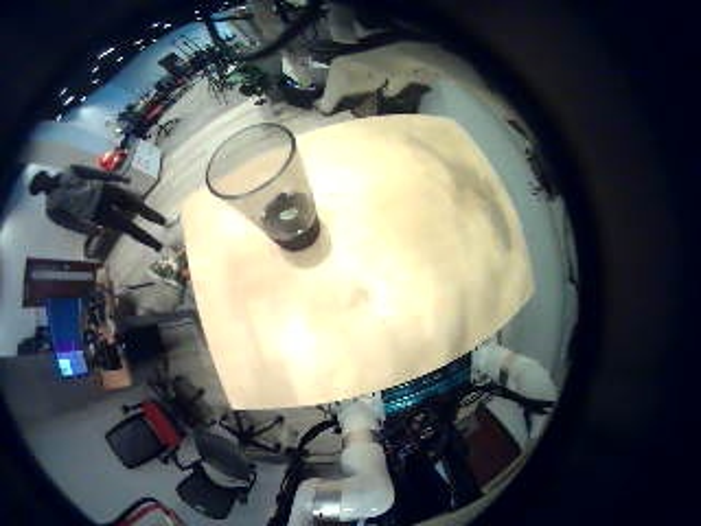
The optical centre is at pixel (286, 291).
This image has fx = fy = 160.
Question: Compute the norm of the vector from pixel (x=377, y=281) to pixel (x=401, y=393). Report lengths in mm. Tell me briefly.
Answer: Approximately 348 mm.

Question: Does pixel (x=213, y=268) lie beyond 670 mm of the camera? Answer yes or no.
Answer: no

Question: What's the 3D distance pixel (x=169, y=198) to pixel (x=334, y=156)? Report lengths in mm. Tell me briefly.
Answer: approx 2072 mm

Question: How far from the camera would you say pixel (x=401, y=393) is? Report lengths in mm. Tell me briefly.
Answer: 365 mm, roughly.

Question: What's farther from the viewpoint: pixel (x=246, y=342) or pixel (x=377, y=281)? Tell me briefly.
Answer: It's pixel (x=246, y=342).

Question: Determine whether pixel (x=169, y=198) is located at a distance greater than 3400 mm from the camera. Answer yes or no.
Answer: no

